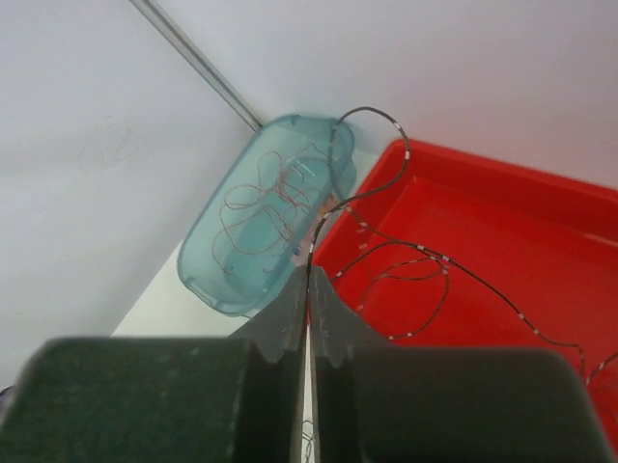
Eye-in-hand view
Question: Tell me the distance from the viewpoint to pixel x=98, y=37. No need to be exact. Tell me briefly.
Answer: The photo places pixel x=98, y=37 at a depth of 0.65 m.

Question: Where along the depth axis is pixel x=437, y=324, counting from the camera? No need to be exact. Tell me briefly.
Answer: Along the camera's viewing axis, pixel x=437, y=324 is 0.46 m out.

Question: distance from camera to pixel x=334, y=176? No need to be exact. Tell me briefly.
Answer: The camera sees pixel x=334, y=176 at a depth of 0.58 m.

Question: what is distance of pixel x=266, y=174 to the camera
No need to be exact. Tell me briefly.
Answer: The depth of pixel x=266, y=174 is 0.75 m.

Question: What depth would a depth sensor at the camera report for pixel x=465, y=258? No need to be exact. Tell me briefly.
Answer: In camera coordinates, pixel x=465, y=258 has a depth of 0.49 m.

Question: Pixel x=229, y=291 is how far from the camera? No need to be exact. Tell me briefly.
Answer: The range from the camera to pixel x=229, y=291 is 0.65 m.

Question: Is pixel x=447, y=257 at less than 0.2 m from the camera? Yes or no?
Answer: no

